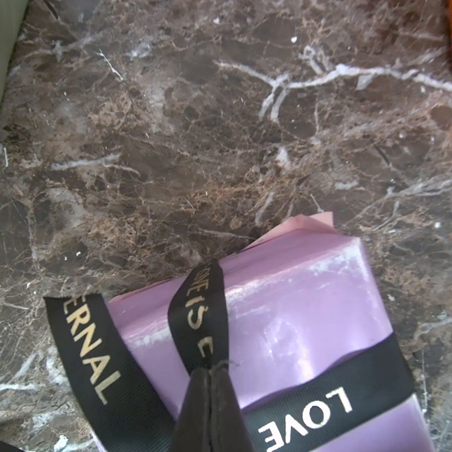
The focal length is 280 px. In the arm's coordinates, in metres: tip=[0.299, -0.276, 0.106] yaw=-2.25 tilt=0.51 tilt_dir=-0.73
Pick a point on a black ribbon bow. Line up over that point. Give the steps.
Black ribbon bow: pixel (325, 407)
Spot straight below the gripper: (204, 314)
Gap right in the picture ≈ 0.047 m
Gap up in the picture ≈ -0.016 m
Picture right, in the arm's axes = (cos(yaw), sin(yaw)) = (cos(-2.25), sin(-2.25)) = (-0.628, -0.778)
Picture up, in the arm's axes = (-sin(yaw), cos(yaw)) = (0.778, -0.628)
Move = gap right × picture right + gap up × picture up = 0.047 × (-0.628, -0.778) + (-0.016) × (0.778, -0.628) = (-0.042, -0.027) m
Goal = tip + move = (0.299, -0.276) + (-0.042, -0.027) = (0.257, -0.303) m
Distance to move = √((-0.042)² + (-0.027)²) = 0.050 m
Lined up before moving (within 0.02 m)? 0.050 ≥ 0.02, so no
